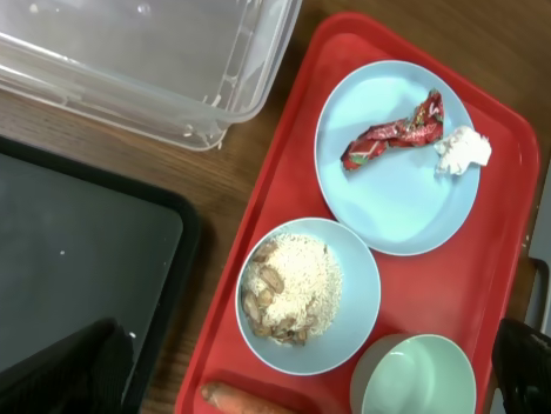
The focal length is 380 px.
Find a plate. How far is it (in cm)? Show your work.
Position in the image: (401, 204)
Edge pixels: (380, 63), (412, 254)
Span in the image = √((412 − 380)² + (254 − 63)²) = 194 px
Real span ≈ 18.3 cm
Depth = focal length × real span / span in the image = 380 × 18.3 / 194 = 35.8 cm
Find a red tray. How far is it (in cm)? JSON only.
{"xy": [448, 285], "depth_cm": 39.8}
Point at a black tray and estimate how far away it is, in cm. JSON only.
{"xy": [67, 241], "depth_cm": 27.1}
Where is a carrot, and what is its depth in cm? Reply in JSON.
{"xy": [223, 396], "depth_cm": 29.1}
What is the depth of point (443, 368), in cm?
36.2
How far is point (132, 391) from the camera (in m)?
0.279
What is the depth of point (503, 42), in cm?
44.8
